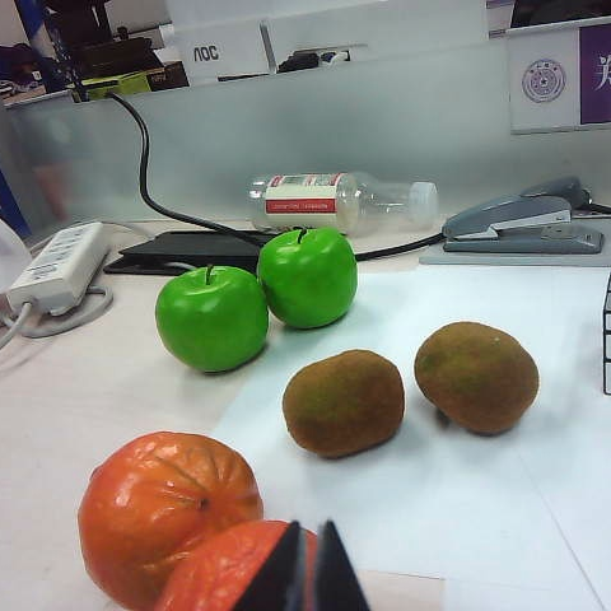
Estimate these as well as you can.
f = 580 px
hmm, the white sheet seen at (563, 483)... left of my hand or right?
Right
Suppose you drive the end effector forward by 10 inches. Would you still come up short of the white sheet seen at (563, 483)? (yes/no)
No
